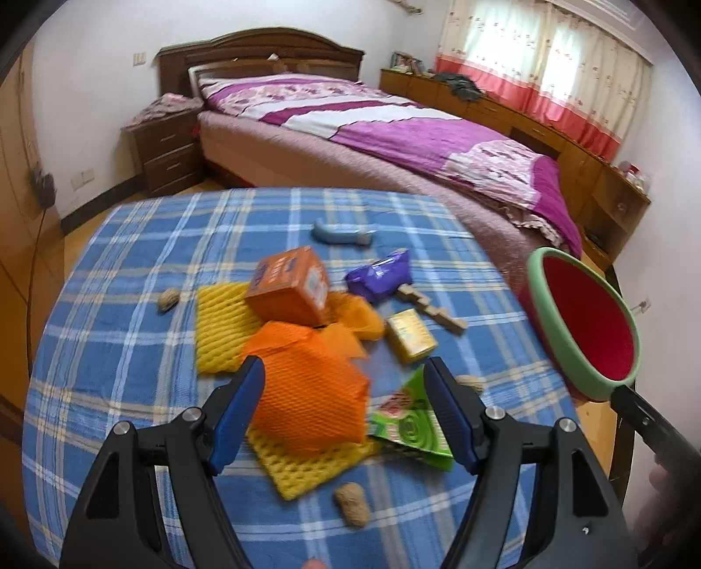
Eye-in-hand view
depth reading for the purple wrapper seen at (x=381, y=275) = 24 centimetres
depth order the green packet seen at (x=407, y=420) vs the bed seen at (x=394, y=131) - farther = the bed
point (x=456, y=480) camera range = 15 centimetres
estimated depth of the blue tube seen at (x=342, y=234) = 29 centimetres
